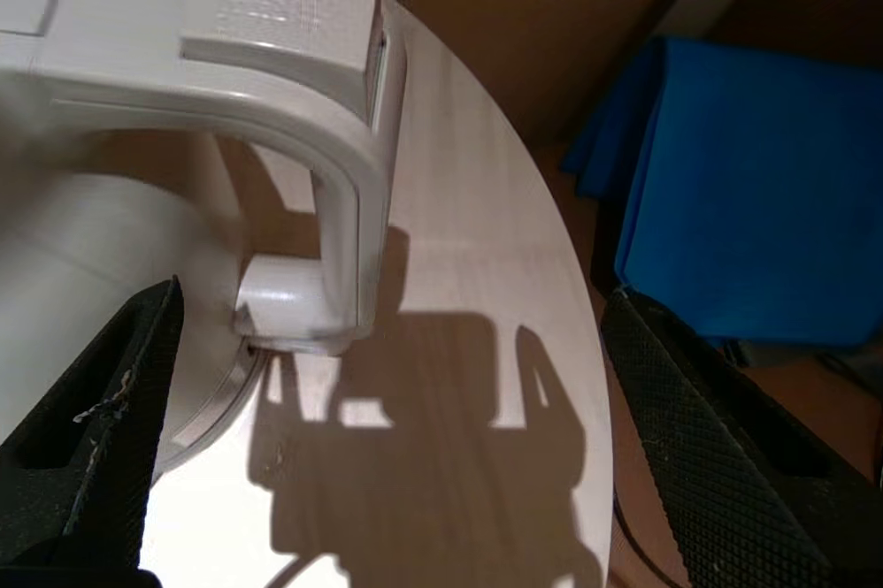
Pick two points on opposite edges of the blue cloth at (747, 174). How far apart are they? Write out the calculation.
Physical size ≈ 24.0 cm
Edge pixels: (722, 338), (766, 52)
Size in pixels = √((766 - 722)² + (338 - 52)²) = 289 px
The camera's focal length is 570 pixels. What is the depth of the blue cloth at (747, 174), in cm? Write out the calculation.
Depth = focal length × physical size / size in pixels = 570 × 24.0 / 289 = 47.3 cm
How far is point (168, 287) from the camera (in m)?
0.115
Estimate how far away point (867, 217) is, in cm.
48.5
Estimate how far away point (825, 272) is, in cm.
49.7
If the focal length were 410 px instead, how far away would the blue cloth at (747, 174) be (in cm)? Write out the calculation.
Depth = focal length × physical size / size in pixels = 410 × 24.0 / 289 = 34.0 cm
